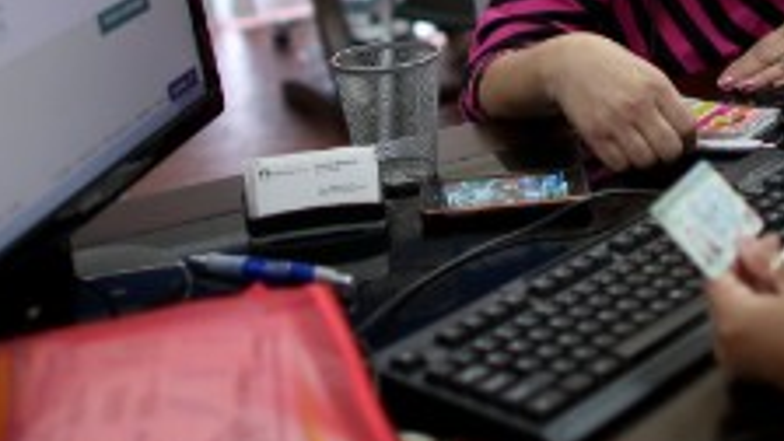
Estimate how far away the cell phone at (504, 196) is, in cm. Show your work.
Edge pixels: (422, 206), (585, 188)
Real span across the view ≈ 14.4 cm
Span in pixels = √((585 - 422)² + (206 - 188)²) = 164 px
Focal length ≈ 1480 px
Distance = focal length × real span / span in pixels = 1480 × 14.4 / 164 = 130.0 cm
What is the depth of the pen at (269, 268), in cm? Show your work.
Edge pixels: (184, 262), (354, 276)
Real span across the view ≈ 13.5 cm
Span in pixels = √((354 - 184)² + (276 - 262)²) = 171 px
Distance = focal length × real span / span in pixels = 1480 × 13.5 / 171 = 116.8 cm
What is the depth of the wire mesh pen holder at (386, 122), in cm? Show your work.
Edge pixels: (392, 40), (391, 194)
Real span across the view ≈ 14.9 cm
Span in pixels = √((392 - 391)² + (194 - 40)²) = 154 px
Distance = focal length × real span / span in pixels = 1480 × 14.9 / 154 = 143.2 cm
